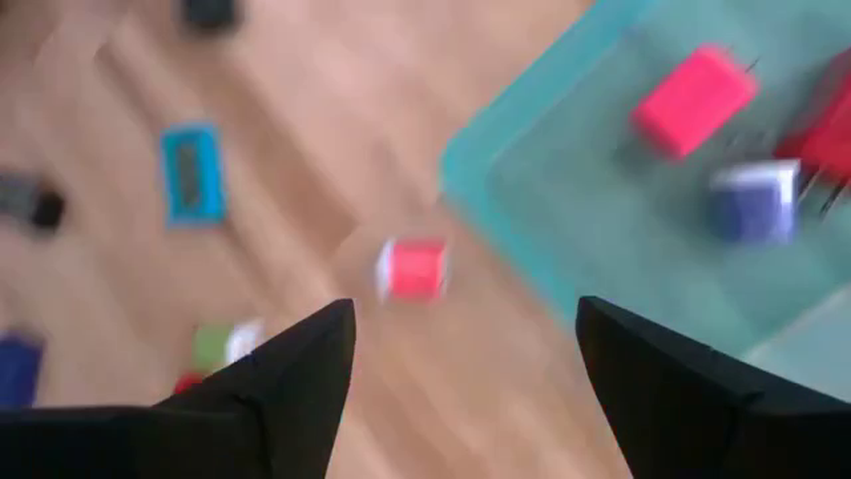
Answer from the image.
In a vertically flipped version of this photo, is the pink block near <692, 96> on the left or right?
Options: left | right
right

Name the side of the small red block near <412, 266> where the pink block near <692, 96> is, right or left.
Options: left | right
right

